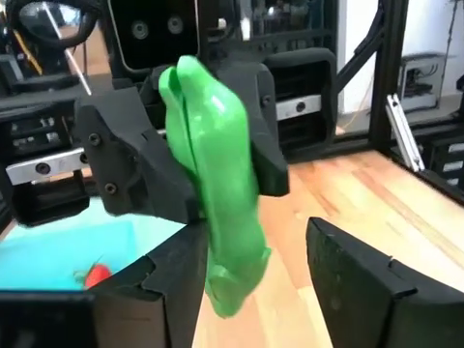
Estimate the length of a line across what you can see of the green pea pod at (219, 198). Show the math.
Physical span ~ 9.3 cm
Opposite edges: (195, 58), (238, 310)
Apparent span = sqrt((238 - 195)**2 + (310 - 58)**2) = 256 px
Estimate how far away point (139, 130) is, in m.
0.133
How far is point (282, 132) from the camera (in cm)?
20.0
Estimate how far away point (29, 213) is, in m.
0.157
